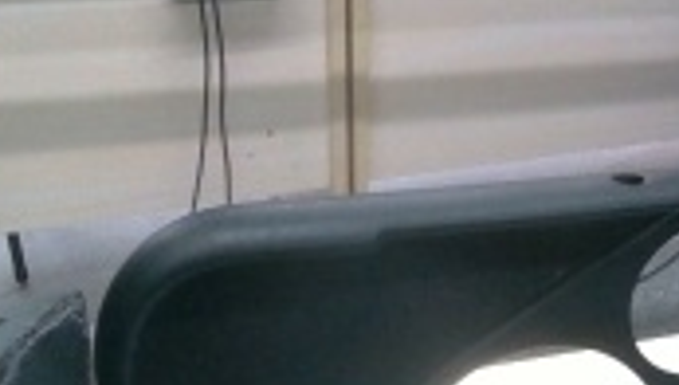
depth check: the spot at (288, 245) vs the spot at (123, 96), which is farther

The spot at (123, 96).

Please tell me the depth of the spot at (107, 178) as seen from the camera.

1.31 m.

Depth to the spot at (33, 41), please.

1.21 m.

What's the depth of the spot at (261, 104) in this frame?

1.35 m.

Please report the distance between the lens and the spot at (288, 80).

1.35 m.

